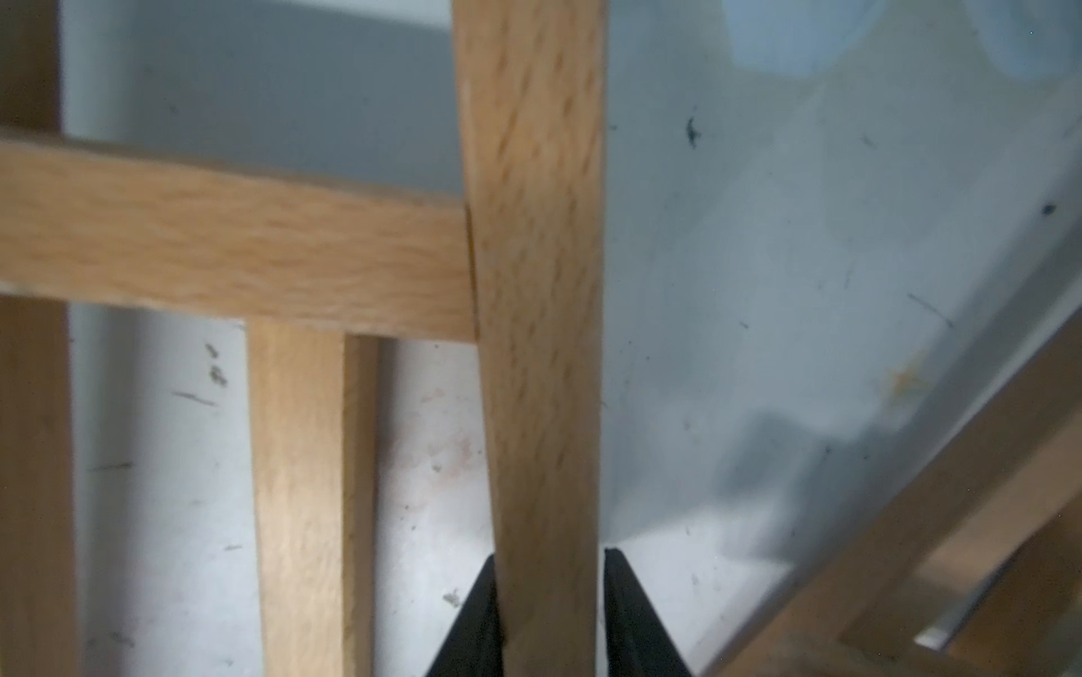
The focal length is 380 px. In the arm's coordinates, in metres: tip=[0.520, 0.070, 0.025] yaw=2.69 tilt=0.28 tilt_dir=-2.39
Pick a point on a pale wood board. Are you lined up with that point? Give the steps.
Pale wood board: pixel (118, 229)
Going straight down, the gripper lands at: (545, 545)
Offset right in the picture ≈ -0.065 m
Offset up in the picture ≈ 0.074 m
Picture right, in the arm's axes = (cos(yaw), sin(yaw)) = (cos(2.69), sin(2.69)) = (-0.900, 0.436)
Picture up, in the arm's axes = (-sin(yaw), cos(yaw)) = (-0.436, -0.900)
Move = offset right * picture right + offset up * picture up = -0.065 * (-0.900, 0.436) + 0.074 * (-0.436, -0.900) = (0.026, -0.095) m
Goal = tip + move = (0.520, 0.070) + (0.026, -0.095) = (0.546, -0.025) m
Length of the move = sqrt(0.026^2 + (-0.095)^2) = 0.098 m
Lined up (within 0.02 m)? 0.098 >= 0.02, so no
